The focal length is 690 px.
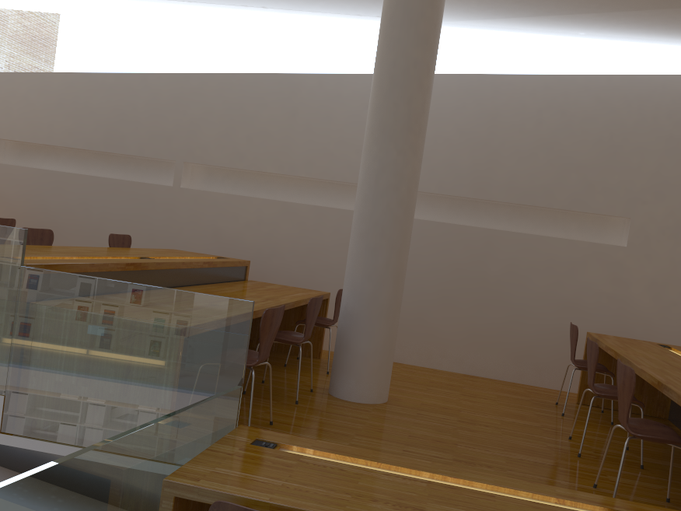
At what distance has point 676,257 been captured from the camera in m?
6.08

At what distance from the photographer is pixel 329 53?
6828 mm

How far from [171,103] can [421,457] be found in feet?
15.6

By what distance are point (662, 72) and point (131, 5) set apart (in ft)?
17.3

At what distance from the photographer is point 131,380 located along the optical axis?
308 centimetres

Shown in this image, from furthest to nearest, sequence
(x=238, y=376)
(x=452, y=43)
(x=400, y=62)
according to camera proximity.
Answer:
(x=452, y=43) > (x=400, y=62) > (x=238, y=376)

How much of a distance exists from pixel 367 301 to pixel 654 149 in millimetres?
3232

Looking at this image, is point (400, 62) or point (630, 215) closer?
point (400, 62)

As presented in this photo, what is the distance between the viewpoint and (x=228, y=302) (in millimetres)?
3021

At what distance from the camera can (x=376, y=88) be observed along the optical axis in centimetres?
476

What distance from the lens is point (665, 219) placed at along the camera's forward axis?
6.10 m

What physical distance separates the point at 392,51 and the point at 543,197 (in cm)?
237

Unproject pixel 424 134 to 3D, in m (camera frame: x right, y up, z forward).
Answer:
(0.59, 0.84, 4.80)

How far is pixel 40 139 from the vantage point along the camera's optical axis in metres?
7.30

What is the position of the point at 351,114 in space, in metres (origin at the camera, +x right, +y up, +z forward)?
(0.11, 1.35, 6.66)

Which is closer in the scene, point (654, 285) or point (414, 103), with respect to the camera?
point (414, 103)

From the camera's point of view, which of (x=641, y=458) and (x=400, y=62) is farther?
(x=400, y=62)

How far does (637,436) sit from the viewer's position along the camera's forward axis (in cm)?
318

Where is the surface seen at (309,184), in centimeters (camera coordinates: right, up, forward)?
(-32, 71, 696)

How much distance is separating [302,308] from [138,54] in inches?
129

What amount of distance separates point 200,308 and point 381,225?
192cm

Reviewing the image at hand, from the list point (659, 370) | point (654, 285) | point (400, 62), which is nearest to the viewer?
point (659, 370)

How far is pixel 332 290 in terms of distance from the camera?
6.69m
